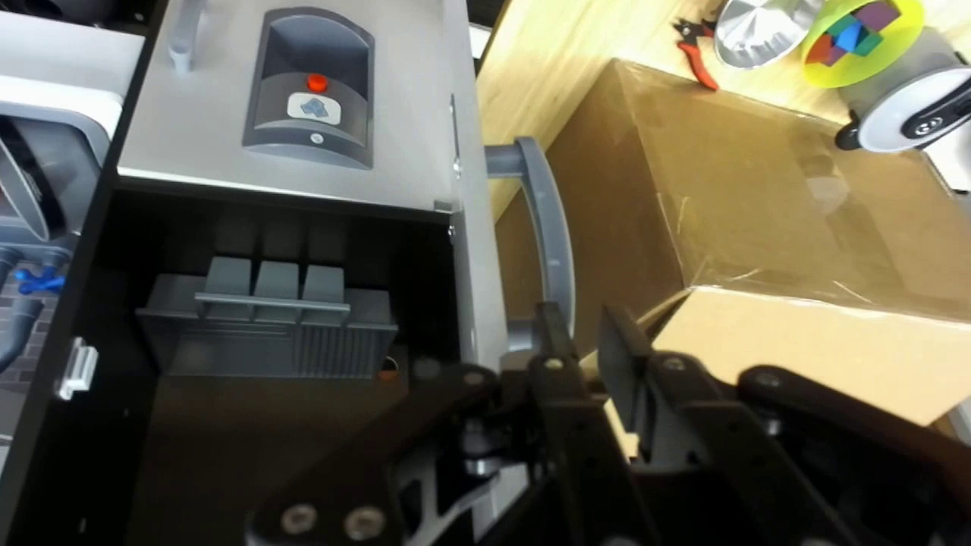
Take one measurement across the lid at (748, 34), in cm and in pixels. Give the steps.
Actual size ≈ 9.8 cm
Endpoints: (714, 34), (806, 34)
Size in the image = 806 - 714 = 92 px
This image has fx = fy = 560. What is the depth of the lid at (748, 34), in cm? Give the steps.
Distance = focal length × actual size / size in the image = 560 × 9.8 / 92 = 59.7 cm
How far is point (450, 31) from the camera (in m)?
0.249
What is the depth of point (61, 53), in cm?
46.1
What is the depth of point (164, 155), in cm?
43.7
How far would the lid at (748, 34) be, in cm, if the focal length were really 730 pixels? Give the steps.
Distance = focal length × actual size / size in the image = 730 × 9.8 / 92 = 77.8 cm
